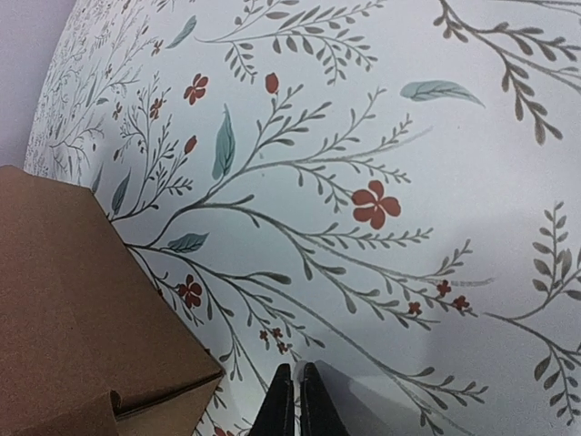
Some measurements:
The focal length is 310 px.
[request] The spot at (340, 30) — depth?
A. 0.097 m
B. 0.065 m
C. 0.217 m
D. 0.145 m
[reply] A
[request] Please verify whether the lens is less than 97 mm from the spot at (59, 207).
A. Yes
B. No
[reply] B
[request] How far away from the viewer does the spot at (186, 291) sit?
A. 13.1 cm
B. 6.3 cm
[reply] A
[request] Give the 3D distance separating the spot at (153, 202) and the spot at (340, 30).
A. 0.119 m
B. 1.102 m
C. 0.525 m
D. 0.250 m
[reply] A
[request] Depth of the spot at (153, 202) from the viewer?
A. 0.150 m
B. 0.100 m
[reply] A
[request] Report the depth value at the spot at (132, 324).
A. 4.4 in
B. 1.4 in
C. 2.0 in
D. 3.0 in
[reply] A
